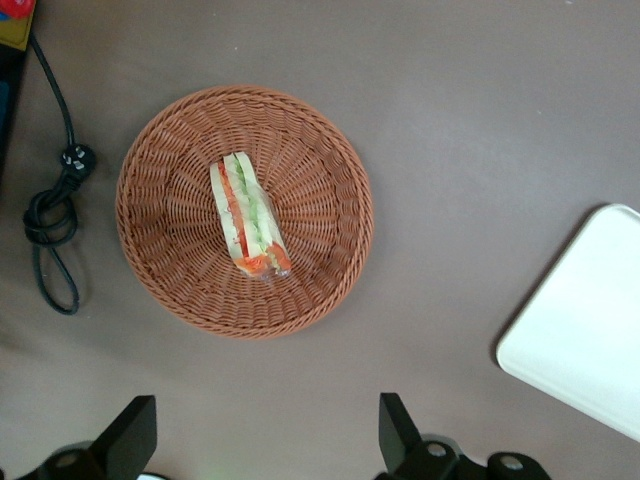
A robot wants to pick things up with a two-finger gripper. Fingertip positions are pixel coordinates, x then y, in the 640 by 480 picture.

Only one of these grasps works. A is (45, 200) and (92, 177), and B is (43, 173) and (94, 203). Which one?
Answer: B

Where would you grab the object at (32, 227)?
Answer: [[37, 182], [84, 201]]

